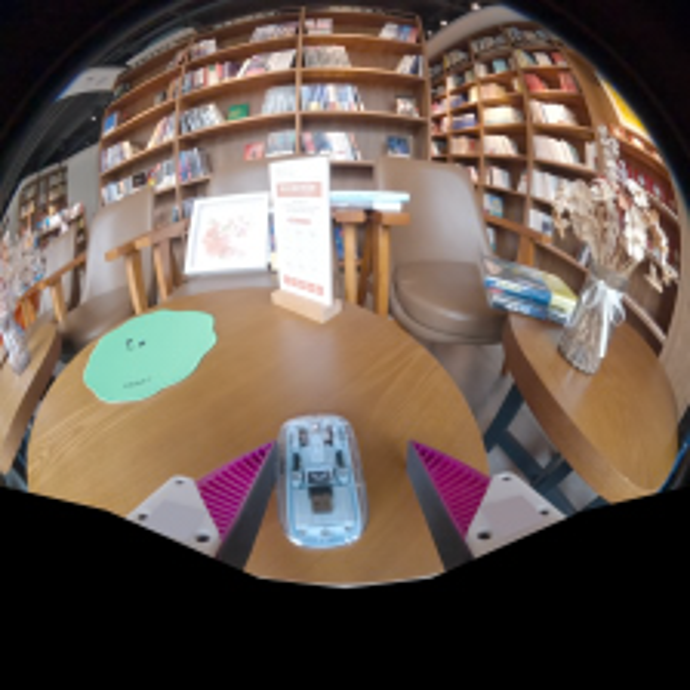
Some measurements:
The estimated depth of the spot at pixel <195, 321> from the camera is 367mm.
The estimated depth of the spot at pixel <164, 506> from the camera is 69mm.
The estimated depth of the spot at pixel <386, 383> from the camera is 274mm.
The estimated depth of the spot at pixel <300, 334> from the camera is 343mm.
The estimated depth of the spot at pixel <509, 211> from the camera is 2199mm.
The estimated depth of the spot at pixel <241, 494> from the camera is 98mm.
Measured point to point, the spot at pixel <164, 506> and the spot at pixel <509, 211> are 3161mm apart.
